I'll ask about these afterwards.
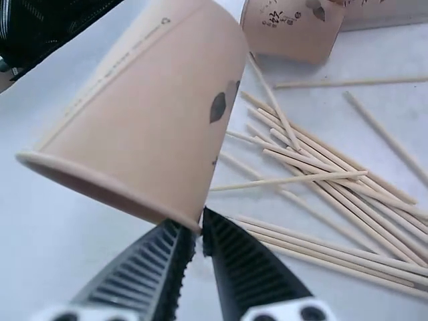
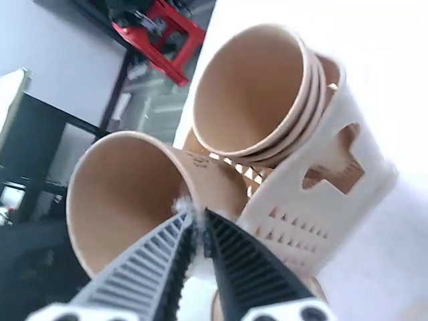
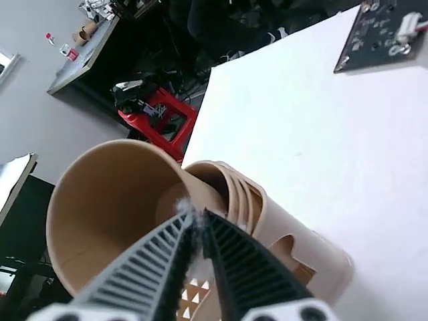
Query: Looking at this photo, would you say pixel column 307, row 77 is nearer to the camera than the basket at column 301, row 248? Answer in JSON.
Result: {"estimate": false}
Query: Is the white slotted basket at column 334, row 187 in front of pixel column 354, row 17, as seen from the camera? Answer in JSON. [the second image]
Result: {"estimate": true}
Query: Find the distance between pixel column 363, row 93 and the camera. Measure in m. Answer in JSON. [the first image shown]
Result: {"estimate_m": 0.287}
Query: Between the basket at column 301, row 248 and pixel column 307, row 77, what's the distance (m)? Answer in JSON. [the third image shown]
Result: {"estimate_m": 0.298}
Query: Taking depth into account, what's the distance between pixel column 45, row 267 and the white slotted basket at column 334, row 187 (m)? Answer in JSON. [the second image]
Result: {"estimate_m": 0.357}
